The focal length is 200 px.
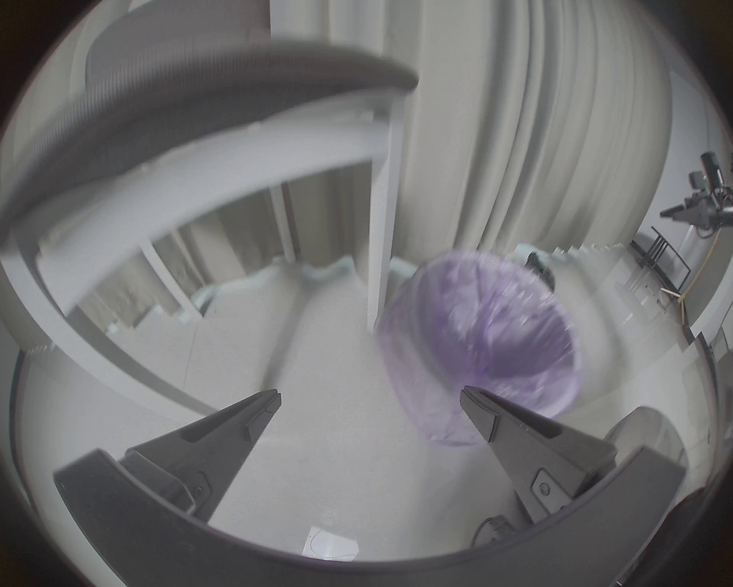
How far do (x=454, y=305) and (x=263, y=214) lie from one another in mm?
541

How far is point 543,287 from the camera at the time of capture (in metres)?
0.226

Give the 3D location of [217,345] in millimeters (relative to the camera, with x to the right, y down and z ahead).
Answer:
(-365, 127, 407)

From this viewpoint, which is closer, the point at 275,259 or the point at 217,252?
the point at 217,252

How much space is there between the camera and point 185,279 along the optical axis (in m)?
0.446

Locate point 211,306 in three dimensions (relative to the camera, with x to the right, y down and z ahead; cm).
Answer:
(-45.8, 3.7, 49.1)

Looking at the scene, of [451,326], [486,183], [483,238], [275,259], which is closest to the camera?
[451,326]

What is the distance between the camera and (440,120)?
1.025 feet

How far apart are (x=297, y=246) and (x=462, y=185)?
1.645 ft

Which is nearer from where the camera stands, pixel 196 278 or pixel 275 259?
pixel 196 278

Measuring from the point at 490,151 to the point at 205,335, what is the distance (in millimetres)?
849

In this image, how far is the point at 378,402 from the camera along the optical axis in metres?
0.346

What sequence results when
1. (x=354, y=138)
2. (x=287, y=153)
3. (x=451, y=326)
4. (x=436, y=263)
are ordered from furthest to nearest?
(x=451, y=326), (x=436, y=263), (x=354, y=138), (x=287, y=153)

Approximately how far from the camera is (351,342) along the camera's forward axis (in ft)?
1.417

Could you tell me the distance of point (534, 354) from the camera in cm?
21.8

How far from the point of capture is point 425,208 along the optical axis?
46.3cm

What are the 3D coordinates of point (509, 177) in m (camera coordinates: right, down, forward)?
(0.357, -0.287, 0.373)

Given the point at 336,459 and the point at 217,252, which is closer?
the point at 336,459

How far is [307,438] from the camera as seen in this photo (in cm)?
29.6

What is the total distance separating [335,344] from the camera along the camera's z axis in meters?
0.427

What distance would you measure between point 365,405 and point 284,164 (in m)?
0.380

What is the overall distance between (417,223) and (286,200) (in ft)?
1.171

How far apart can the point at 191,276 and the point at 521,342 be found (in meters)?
0.794
